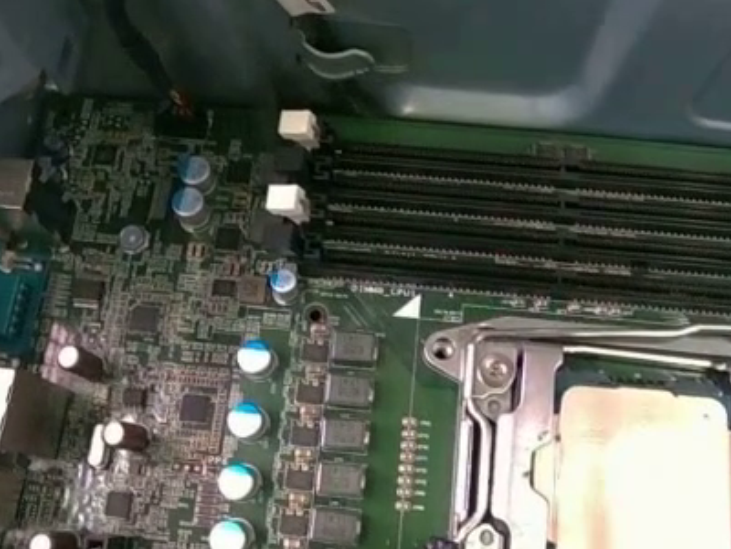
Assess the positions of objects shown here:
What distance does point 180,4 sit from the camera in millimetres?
164

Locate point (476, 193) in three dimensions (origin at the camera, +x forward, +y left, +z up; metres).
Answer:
(0.191, -0.029, 0.021)

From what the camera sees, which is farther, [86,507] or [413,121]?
[413,121]

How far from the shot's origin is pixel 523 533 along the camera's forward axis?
16.0 cm

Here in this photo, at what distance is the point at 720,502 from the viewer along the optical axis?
16.0 centimetres

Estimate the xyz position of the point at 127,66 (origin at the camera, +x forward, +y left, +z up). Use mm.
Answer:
(186, 61, 53)

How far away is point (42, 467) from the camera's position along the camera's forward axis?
0.173 metres

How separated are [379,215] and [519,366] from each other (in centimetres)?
5.3

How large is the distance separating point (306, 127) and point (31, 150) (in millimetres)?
77

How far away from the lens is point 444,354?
0.180 m

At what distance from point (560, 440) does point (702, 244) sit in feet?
0.213

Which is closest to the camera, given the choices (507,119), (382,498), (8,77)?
(8,77)

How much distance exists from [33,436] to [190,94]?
0.097 metres

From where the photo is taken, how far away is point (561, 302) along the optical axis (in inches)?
7.18

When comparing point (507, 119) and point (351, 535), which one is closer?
point (351, 535)

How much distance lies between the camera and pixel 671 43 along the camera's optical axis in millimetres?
162

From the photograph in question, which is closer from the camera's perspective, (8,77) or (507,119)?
(8,77)

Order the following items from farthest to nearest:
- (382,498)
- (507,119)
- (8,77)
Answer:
(507,119), (382,498), (8,77)

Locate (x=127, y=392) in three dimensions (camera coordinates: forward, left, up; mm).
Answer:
(177, 59, -29)

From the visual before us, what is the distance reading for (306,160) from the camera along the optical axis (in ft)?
0.588

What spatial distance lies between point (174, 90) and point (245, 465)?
95mm

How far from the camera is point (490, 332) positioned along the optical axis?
0.178 metres

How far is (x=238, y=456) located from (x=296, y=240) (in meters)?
0.053
